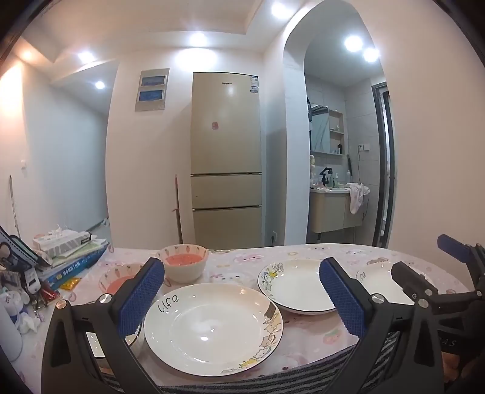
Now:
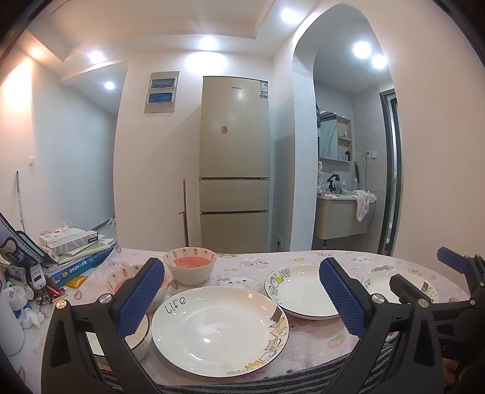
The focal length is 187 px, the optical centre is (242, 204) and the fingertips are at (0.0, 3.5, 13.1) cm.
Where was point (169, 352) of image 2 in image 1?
[162, 352]
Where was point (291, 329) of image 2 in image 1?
[285, 325]
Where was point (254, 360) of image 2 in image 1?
[248, 357]
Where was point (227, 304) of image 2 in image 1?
[220, 301]
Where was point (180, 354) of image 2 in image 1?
[174, 353]
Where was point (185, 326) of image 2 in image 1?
[179, 325]
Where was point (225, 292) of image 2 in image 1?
[217, 289]
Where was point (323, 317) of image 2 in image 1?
[319, 311]
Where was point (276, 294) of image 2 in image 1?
[270, 290]
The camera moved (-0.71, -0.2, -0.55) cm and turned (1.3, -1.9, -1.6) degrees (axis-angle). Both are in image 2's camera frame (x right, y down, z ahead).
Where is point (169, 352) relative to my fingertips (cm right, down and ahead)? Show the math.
Same point in image 1: (162, 352)
Lens distortion: too large to triangulate
Depth ≈ 18.2 cm
Right of the camera ≈ -10.1 cm
Down from the camera ≈ 20.6 cm
From the fingertips = (right, down, depth) - fingertips = (-10.1, 20.6, 18.2) - (0.0, 3.5, 13.1) = (-10.1, 17.1, 5.1) cm
Between the fingers? no
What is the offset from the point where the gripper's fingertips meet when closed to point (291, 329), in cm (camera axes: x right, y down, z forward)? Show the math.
Same point in image 1: (285, 325)
Lens distortion: too large to triangulate
Depth ≈ 24.5 cm
Right of the camera ≈ 7.9 cm
Down from the camera ≈ 20.3 cm
From the fingertips = (right, down, depth) - fingertips = (7.9, 20.3, 24.5) - (0.0, 3.5, 13.1) = (7.9, 16.8, 11.4) cm
Between the fingers? no
